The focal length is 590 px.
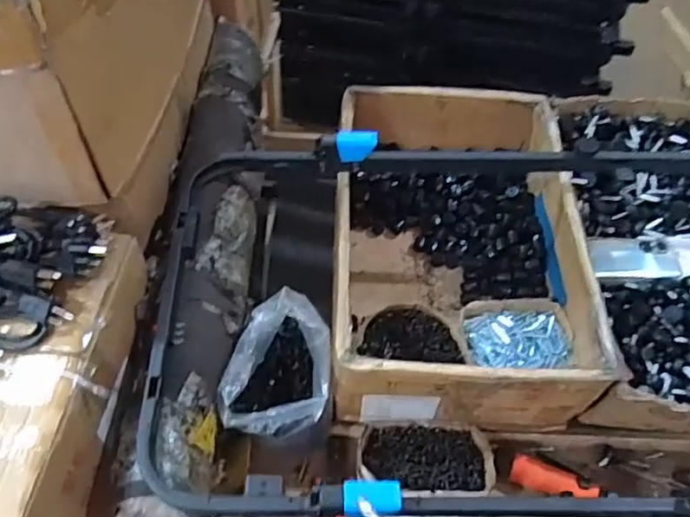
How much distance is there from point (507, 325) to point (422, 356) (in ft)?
0.466

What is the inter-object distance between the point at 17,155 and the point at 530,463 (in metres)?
0.756

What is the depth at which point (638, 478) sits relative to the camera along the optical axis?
86.8cm

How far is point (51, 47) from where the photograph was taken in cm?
56.2

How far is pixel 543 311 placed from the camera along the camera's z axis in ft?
2.914

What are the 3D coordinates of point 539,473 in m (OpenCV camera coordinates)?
(0.265, 0.293, 0.810)

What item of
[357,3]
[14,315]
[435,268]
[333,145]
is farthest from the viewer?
[357,3]

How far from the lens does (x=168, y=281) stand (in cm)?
71.8

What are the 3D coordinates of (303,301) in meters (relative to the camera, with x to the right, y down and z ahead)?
(-0.056, 0.059, 0.797)

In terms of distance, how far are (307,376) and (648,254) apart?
1.940 feet

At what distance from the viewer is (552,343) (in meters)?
0.845

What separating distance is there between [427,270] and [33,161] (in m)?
0.617

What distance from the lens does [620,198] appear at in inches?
40.58

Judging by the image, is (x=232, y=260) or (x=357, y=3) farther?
(x=357, y=3)

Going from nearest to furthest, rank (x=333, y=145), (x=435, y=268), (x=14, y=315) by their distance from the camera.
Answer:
(x=14, y=315) < (x=333, y=145) < (x=435, y=268)

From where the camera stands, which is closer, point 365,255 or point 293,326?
point 293,326

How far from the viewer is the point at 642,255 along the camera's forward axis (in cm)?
97.5

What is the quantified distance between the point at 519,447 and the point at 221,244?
525mm

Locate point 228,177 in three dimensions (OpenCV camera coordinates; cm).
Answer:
(-16.7, -11.5, 84.1)

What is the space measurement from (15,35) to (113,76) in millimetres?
188

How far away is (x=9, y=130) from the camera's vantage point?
24.87 inches

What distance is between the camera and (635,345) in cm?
85.9

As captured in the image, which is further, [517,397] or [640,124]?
[640,124]
